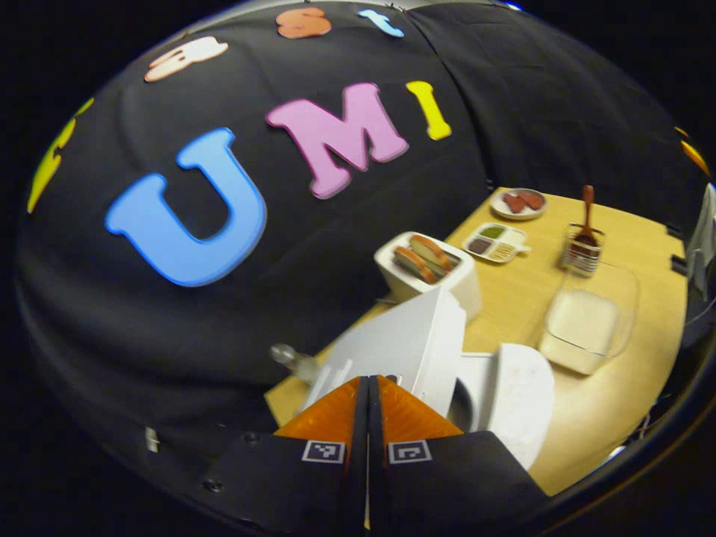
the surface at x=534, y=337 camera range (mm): 360
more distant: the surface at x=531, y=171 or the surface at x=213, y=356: surface at x=531, y=171
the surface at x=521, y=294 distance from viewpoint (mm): 453
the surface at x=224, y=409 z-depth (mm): 500
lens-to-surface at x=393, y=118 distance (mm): 589
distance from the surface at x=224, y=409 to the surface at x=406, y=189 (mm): 939
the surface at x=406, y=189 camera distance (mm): 693
